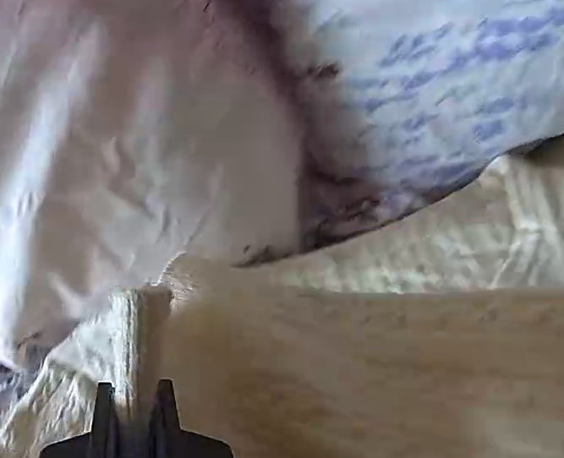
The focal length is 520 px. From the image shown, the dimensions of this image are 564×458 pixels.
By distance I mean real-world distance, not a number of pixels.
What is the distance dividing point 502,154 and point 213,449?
0.218m

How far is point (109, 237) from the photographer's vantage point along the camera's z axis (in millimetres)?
237

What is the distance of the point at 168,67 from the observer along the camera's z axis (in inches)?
8.44

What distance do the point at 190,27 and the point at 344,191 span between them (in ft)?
0.389

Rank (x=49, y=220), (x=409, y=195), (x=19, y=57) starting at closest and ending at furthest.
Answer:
(x=19, y=57) → (x=49, y=220) → (x=409, y=195)

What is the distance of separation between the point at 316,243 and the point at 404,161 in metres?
0.067

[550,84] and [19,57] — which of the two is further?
[550,84]

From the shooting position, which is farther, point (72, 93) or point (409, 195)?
point (409, 195)

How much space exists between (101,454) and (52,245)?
0.171 m

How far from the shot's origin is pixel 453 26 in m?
0.212

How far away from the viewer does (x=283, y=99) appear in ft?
0.852

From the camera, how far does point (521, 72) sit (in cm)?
22.2

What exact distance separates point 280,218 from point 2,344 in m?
0.179

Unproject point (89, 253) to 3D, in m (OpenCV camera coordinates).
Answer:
(-0.093, 0.011, 0.239)

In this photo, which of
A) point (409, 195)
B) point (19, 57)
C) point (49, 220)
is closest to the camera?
point (19, 57)

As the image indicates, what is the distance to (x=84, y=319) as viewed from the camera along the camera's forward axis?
0.879ft

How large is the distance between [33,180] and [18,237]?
0.032 m

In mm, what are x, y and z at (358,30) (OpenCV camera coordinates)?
(39, -89, 224)

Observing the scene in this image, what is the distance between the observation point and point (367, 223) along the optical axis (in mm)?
270

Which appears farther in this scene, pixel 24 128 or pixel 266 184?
pixel 266 184

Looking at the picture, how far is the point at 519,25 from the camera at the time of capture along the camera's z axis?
206 mm

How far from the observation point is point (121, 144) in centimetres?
22.0

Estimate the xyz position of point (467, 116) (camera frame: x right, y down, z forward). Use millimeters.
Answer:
(94, -55, 241)
